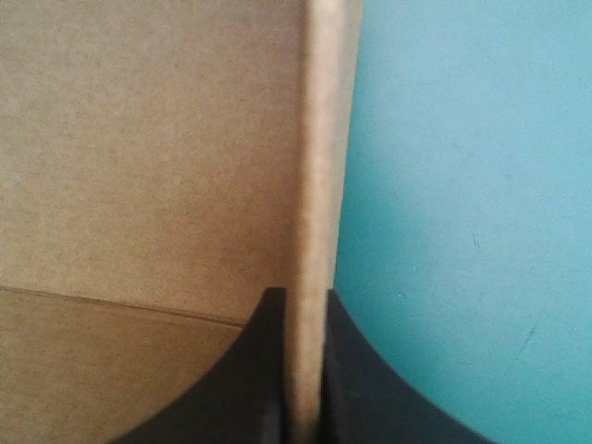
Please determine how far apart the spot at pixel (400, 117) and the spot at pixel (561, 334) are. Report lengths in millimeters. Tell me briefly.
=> approx 138 mm
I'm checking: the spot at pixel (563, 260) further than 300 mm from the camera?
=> no
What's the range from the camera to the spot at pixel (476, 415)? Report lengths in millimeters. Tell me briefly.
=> Somewhere near 245 mm.
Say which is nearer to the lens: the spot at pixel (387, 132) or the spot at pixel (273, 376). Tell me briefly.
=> The spot at pixel (273, 376) is in front.
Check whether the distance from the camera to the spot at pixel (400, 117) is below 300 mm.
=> yes
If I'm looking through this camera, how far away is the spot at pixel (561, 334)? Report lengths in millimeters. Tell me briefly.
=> Approximately 236 mm.
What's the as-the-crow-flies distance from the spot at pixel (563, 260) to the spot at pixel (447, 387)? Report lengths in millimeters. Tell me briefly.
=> roughly 89 mm
